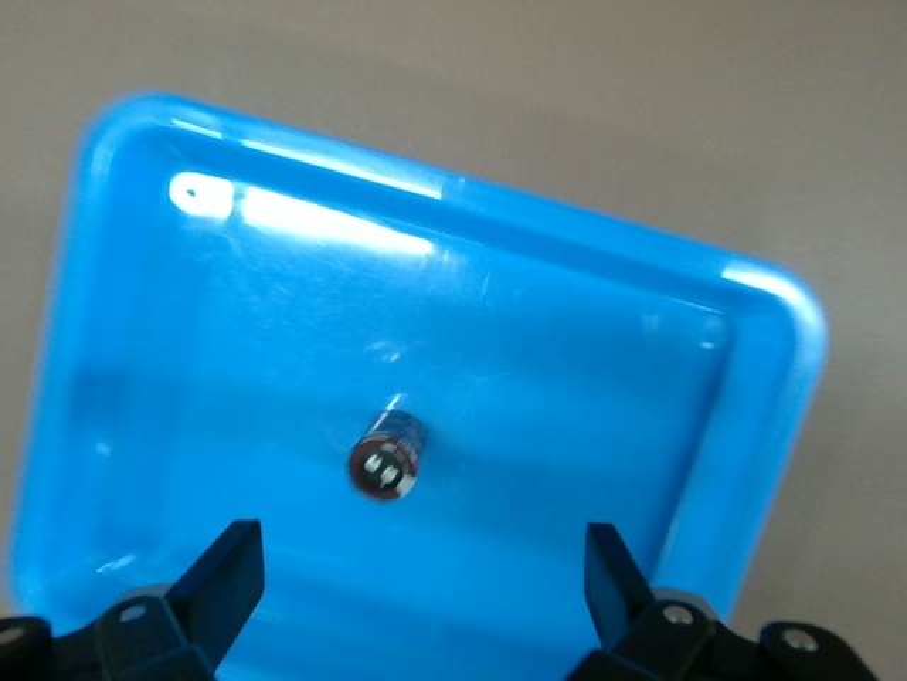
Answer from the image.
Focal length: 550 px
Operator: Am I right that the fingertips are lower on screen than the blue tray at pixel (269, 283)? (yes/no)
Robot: Yes.
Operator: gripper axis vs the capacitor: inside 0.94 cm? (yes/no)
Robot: No.
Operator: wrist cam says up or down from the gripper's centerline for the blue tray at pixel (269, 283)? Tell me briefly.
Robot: Up, as the camera sees it.
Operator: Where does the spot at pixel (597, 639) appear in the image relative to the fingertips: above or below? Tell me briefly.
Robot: In the image, the spot at pixel (597, 639) is below the fingertips.
